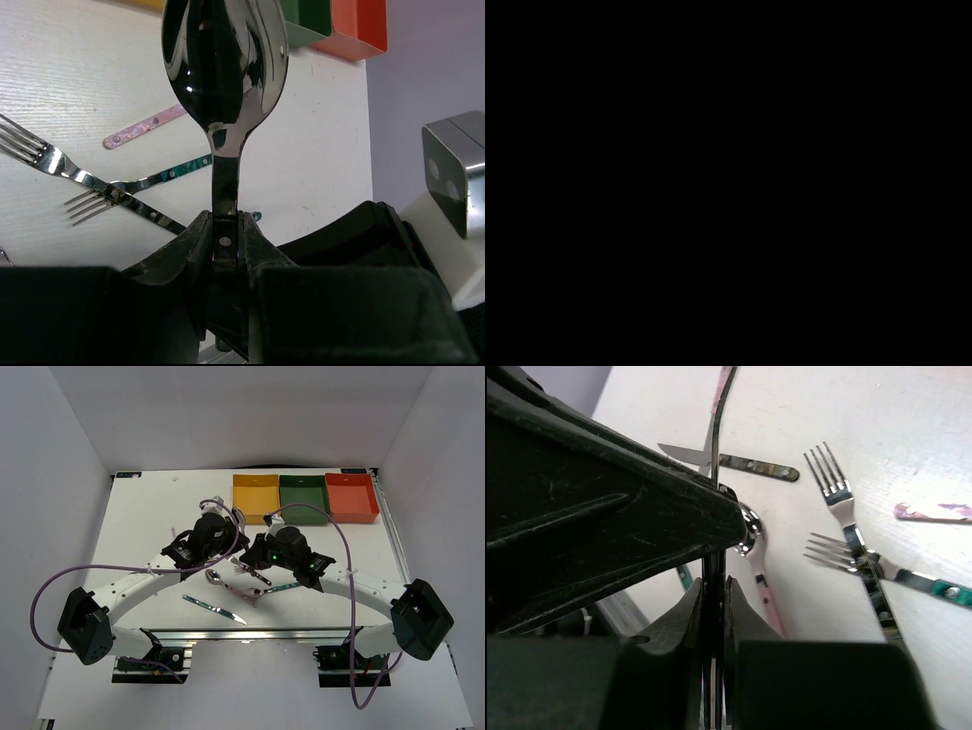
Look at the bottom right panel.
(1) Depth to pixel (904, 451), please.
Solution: Roughly 24.4 centimetres
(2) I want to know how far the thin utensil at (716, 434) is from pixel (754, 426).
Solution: Roughly 5.0 centimetres
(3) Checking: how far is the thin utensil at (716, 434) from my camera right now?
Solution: Roughly 36.3 centimetres
